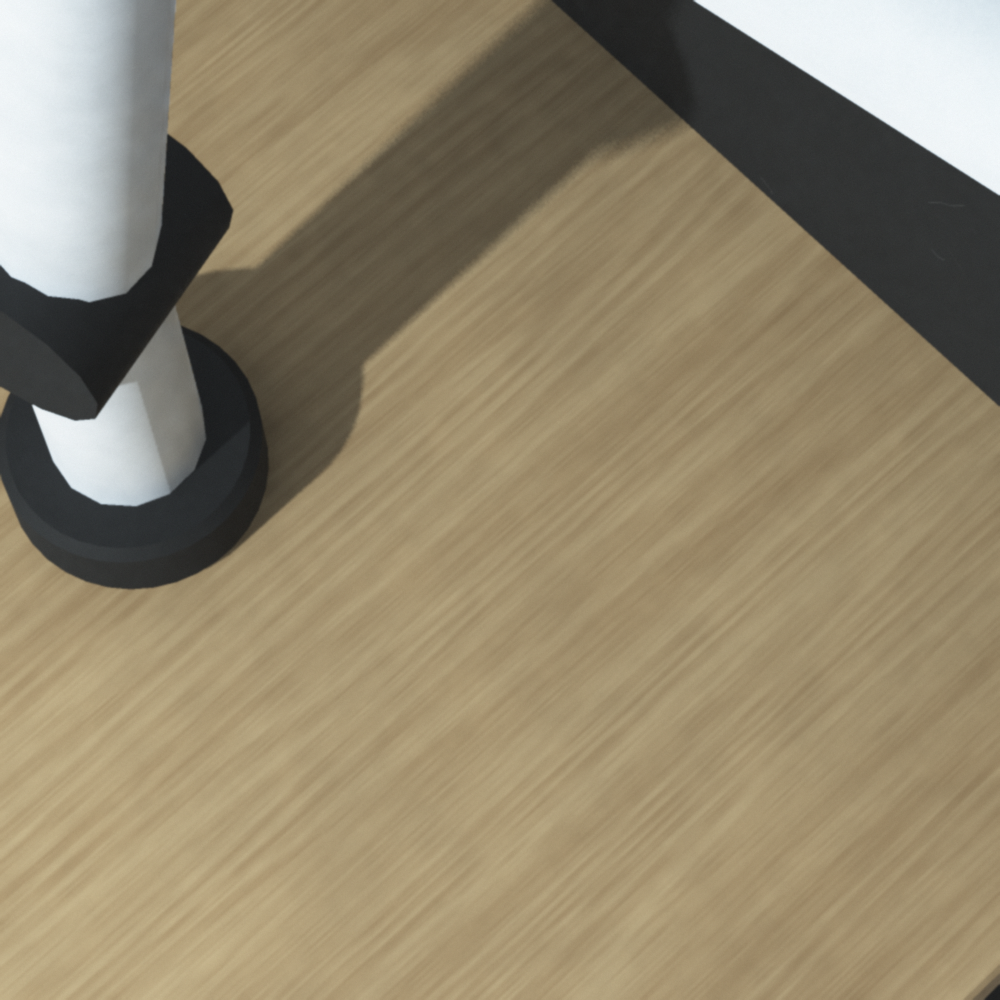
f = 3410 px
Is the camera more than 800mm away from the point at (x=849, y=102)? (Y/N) Y
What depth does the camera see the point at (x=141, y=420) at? Somewhere near 1172mm.
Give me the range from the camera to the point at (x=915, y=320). Around 1283mm.
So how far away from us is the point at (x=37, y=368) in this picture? Looks like 1091mm.
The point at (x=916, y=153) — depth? Approximately 1181mm.
